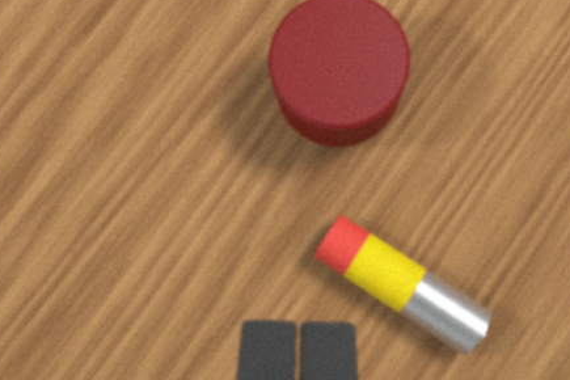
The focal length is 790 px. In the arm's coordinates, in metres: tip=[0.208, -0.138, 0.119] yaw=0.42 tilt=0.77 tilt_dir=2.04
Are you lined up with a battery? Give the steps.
Battery: at (404, 285)
Going straight down, the gripper lands at: (310, 322)
Offset right in the picture ≈ 0.026 m
Offset up in the picture ≈ 0.011 m
Picture right, in the arm's axes = (cos(yaw), sin(yaw)) = (cos(0.42), sin(0.42)) = (0.913, 0.408)
Picture up, in the arm's axes = (-sin(yaw), cos(yaw)) = (-0.408, 0.913)
Move = offset right · picture right + offset up · picture up = 0.026 · (0.913, 0.408) + 0.011 · (-0.408, 0.913) = (0.019, 0.021) m
Target = tip + move = (0.208, -0.138) + (0.019, 0.021) = (0.227, -0.117) m
Distance to move = √(0.019² + 0.021²) = 0.028 m
Lined up (within 0.02 m)? 0.028 ≥ 0.02, so no
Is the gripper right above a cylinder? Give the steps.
Cylinder: at (338, 68)
Going straight down, the gripper lands at: (310, 322)
Offset right in the picture ≈ 0.007 m
Offset up in the picture ≈ 0.067 m
Picture right, in the arm's axes = (cos(yaw), sin(yaw)) = (cos(0.42), sin(0.42)) = (0.913, 0.408)
Picture up, in the arm's axes = (-sin(yaw), cos(yaw)) = (-0.408, 0.913)
Move = offset right · picture right + offset up · picture up = 0.007 · (0.913, 0.408) + 0.067 · (-0.408, 0.913) = (-0.021, 0.064) m
Target = tip + move = (0.208, -0.138) + (-0.021, 0.064) = (0.187, -0.074) m
Distance to move = √((-0.021)² + 0.064²) = 0.067 m
Lined up (within 0.02 m)? 0.067 ≥ 0.02, so no
